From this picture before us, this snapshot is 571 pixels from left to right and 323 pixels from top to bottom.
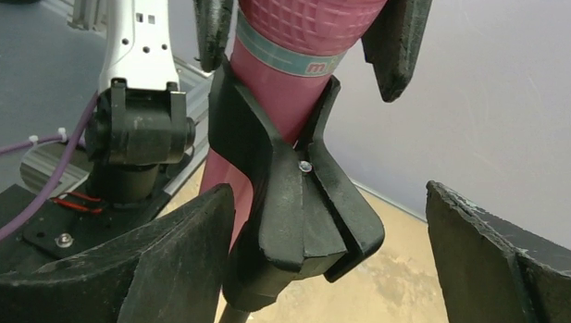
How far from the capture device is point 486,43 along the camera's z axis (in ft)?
1.763

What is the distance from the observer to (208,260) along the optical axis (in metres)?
0.125

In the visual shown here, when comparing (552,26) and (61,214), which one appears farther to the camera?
(552,26)

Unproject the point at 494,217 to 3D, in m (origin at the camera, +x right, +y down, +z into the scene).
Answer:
(0.057, 0.016, 0.104)

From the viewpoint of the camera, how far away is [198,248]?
0.380ft

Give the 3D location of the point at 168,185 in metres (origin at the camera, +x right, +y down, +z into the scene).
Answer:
(-0.141, 0.029, 0.514)

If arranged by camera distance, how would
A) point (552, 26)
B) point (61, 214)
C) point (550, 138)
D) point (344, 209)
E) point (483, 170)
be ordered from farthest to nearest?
1. point (483, 170)
2. point (550, 138)
3. point (552, 26)
4. point (61, 214)
5. point (344, 209)

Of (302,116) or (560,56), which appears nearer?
(302,116)

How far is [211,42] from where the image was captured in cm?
10.0

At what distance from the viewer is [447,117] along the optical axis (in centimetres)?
61.3

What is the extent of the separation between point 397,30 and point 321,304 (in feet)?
1.359

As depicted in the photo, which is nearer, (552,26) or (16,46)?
(552,26)

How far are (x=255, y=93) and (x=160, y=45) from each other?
11.31 inches

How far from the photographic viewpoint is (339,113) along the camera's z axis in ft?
2.184

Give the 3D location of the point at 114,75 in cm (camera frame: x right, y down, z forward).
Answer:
(-14.6, -7.5, 36.2)

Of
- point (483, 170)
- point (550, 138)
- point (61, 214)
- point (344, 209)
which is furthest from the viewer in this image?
point (483, 170)

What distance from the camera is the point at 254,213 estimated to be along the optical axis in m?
0.119

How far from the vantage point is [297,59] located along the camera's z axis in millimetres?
114

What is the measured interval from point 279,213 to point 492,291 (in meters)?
0.057

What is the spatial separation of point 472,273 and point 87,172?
454 mm

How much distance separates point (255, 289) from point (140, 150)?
28.6 centimetres

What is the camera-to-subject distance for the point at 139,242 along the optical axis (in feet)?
0.310

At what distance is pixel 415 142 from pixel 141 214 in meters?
0.428
